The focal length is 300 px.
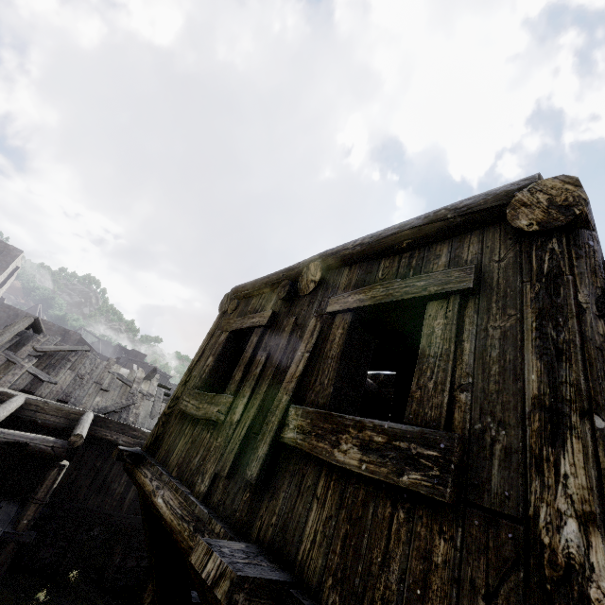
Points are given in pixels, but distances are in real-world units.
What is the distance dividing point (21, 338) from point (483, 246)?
1854cm

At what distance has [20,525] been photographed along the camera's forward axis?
8.59m

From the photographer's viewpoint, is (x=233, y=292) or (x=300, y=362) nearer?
(x=300, y=362)

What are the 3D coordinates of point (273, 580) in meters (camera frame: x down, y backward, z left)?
(1.50, -1.62, 0.15)

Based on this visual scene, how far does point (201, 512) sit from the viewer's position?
2.49 m

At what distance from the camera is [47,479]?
9.12m

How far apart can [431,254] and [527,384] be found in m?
1.32

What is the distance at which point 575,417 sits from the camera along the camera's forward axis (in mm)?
1290

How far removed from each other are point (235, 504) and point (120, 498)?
12.8m

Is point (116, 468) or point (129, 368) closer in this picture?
point (116, 468)

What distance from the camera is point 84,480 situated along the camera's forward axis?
11.2 metres

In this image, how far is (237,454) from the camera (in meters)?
2.72

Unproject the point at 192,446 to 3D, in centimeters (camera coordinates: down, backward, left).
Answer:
(164, -344, 125)

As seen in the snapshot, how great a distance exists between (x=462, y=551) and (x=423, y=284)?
5.08 ft

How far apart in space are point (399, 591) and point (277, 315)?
280cm

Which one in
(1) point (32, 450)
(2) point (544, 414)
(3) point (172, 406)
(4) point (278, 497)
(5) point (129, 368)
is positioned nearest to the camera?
(2) point (544, 414)

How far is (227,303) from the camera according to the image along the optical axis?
5.18m

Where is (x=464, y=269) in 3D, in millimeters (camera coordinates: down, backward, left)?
(-225, -2084, -1117)

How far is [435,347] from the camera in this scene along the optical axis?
6.37ft

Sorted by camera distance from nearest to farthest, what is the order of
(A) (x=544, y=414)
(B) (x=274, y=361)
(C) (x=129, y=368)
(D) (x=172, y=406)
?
(A) (x=544, y=414) → (B) (x=274, y=361) → (D) (x=172, y=406) → (C) (x=129, y=368)

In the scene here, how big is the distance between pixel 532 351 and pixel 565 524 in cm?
75

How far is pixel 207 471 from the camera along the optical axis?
2.88m

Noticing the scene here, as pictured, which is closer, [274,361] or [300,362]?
[300,362]
